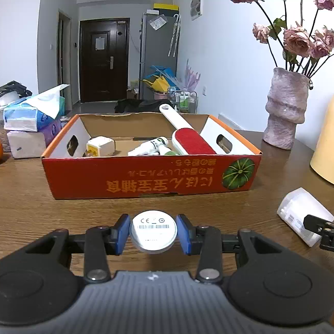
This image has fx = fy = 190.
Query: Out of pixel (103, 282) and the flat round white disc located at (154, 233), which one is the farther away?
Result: the flat round white disc located at (154, 233)
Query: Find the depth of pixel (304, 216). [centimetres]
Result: about 21.3 cm
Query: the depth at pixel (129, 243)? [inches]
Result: about 8.1 in
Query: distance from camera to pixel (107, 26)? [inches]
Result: about 134.4 in
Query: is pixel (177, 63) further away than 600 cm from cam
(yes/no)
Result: no
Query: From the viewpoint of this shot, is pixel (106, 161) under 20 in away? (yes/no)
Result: yes
